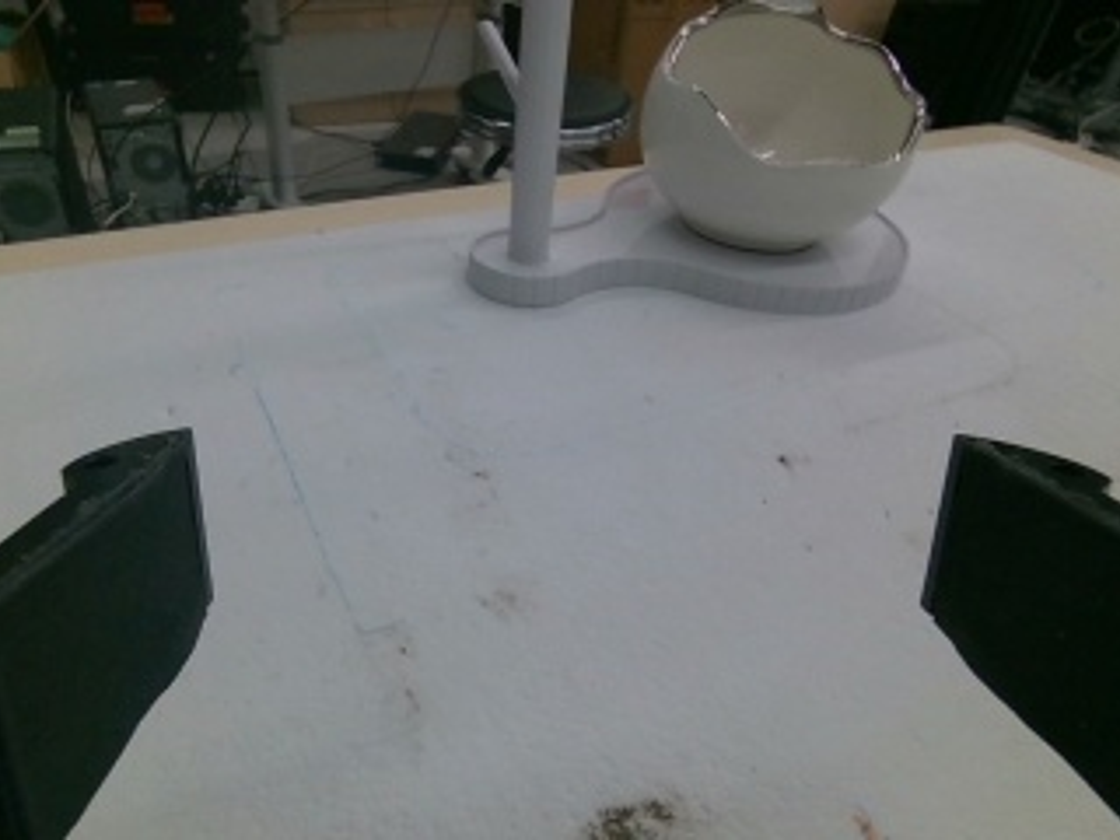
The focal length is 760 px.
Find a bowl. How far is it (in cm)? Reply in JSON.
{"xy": [785, 113], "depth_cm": 42.3}
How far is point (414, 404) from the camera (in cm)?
29.9
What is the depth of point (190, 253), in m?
0.38
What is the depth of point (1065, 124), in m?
2.77
